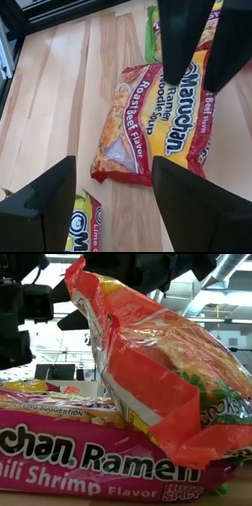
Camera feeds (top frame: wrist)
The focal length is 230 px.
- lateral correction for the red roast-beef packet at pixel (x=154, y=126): right
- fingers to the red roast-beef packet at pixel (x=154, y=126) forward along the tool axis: 93 mm
